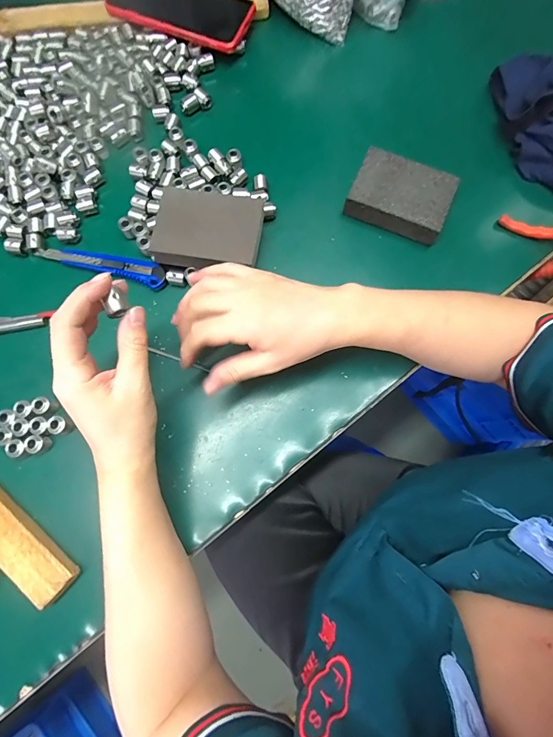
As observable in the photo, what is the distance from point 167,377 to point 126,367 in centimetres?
11.0

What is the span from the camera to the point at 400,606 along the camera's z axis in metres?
0.232

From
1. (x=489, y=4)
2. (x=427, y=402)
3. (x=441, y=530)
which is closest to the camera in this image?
(x=441, y=530)

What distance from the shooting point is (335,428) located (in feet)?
1.124

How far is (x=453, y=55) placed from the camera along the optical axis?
50.7cm

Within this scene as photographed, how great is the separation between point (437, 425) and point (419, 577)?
2.904 feet

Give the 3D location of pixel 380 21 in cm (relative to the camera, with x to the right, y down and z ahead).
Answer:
(12.9, -42.8, 45.4)

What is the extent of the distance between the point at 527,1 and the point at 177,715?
2.689 feet

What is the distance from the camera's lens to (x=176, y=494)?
0.330 metres

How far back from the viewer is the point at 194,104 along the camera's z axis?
0.417 meters

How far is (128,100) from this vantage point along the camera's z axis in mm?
411

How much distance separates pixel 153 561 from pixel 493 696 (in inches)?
8.35

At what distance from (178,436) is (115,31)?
1.577ft

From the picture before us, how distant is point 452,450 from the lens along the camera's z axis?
103.0cm

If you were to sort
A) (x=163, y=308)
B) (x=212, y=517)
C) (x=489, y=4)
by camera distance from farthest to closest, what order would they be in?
(x=489, y=4)
(x=163, y=308)
(x=212, y=517)

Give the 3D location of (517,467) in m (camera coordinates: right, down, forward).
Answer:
(0.155, 0.064, 0.236)

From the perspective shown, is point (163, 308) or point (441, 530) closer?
point (441, 530)

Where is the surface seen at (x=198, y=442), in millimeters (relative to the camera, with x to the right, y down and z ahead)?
(-73, 69, 343)

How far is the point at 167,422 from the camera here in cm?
34.7

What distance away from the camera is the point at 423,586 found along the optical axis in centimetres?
22.6

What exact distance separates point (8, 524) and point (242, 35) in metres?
0.550

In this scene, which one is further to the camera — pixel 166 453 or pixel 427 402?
pixel 427 402

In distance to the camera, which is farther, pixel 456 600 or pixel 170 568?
pixel 170 568
